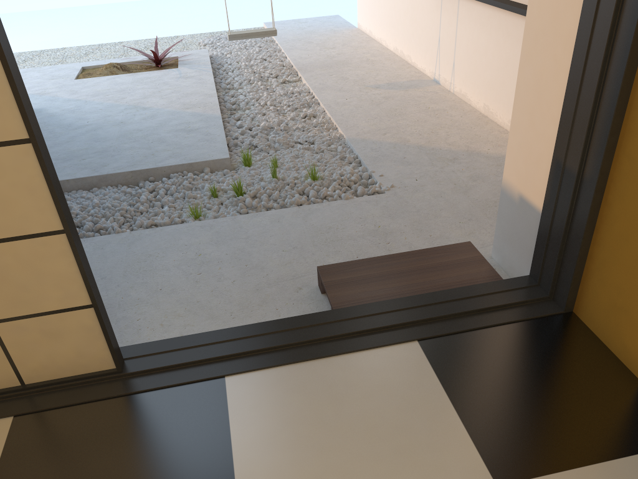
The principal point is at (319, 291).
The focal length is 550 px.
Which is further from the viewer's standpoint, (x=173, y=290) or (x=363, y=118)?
(x=363, y=118)

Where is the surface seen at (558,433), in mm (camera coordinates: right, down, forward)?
(672, 397, 1544)

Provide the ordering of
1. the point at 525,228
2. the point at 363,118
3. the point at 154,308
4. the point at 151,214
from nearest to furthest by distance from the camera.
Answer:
1. the point at 525,228
2. the point at 154,308
3. the point at 151,214
4. the point at 363,118

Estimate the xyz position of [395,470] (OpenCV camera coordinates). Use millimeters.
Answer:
(207, 480, 1476)

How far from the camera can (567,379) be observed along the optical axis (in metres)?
1.71

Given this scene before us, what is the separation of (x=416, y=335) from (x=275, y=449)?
650mm

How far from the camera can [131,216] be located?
10.3ft

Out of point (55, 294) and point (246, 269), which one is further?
point (246, 269)

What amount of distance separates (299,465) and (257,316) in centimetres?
88

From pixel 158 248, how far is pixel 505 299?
1.69 metres

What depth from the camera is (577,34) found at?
5.40 ft

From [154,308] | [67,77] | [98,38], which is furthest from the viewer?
[98,38]

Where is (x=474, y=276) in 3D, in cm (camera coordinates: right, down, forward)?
(63, -6, 224)

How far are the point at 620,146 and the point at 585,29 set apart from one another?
0.36 metres

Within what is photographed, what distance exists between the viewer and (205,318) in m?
2.29

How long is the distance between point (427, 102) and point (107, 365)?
3490 millimetres

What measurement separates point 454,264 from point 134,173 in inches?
86.1

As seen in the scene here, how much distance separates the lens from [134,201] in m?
3.25

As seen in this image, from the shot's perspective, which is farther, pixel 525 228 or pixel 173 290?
pixel 173 290

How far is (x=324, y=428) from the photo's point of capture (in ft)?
5.27

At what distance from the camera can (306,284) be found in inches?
96.1

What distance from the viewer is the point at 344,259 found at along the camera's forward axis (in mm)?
2587

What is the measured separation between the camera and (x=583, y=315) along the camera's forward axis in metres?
1.92
